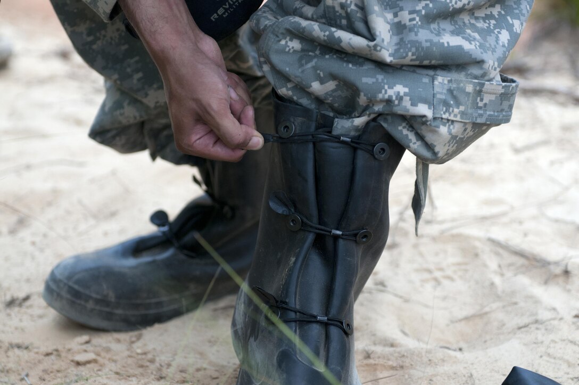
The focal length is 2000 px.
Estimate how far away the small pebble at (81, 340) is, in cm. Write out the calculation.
Edge pixels: (73, 342), (91, 338)
True span ≈ 2.2 cm
Span in pixels = √((91 − 73)² + (342 − 338)²) = 18 px
Distance from the camera = focal length × true span / span in pixels = 2000 × 2.2 / 18 = 244.4 cm
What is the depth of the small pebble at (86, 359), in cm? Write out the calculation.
Edge pixels: (72, 361), (96, 355)
True span ≈ 3.0 cm
Span in pixels = √((96 − 72)² + (361 − 355)²) = 25 px
Distance from the camera = focal length × true span / span in pixels = 2000 × 3.0 / 25 = 240.0 cm
